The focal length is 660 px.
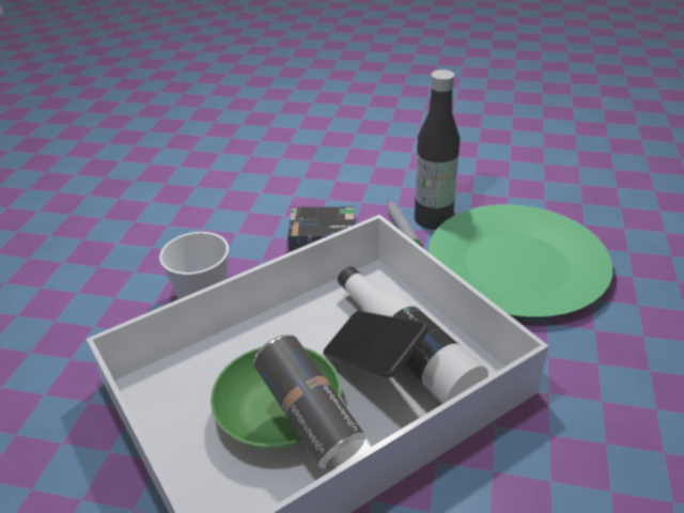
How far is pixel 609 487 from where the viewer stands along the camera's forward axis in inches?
25.54

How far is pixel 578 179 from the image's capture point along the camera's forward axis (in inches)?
42.81

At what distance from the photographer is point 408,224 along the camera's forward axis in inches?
38.39

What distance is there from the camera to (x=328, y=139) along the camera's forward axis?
122.2 cm

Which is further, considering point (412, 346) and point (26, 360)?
point (26, 360)

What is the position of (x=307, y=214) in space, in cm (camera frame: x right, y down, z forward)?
(-5.2, -6.3, 98.5)

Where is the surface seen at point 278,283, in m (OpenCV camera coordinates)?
(-0.081, 0.035, 0.847)

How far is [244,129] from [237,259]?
0.398 meters

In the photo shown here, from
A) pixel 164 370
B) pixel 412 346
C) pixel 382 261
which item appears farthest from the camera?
pixel 382 261

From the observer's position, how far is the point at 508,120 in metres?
1.257

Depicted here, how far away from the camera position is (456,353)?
0.711 meters

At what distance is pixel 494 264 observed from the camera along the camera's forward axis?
916 mm

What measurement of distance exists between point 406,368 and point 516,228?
0.321 m

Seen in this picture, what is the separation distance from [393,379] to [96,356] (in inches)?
12.92

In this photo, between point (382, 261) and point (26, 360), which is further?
point (382, 261)

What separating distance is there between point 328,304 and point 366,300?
0.077 m

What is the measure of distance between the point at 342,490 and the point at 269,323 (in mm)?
284

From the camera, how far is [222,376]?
73.4cm

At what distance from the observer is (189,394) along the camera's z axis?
29.71 inches

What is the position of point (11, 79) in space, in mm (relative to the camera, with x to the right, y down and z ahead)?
(-744, -398, 1490)

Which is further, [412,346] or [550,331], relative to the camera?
[550,331]

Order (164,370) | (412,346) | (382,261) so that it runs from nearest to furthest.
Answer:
(412,346) → (164,370) → (382,261)

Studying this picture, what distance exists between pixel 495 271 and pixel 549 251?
9.4 centimetres
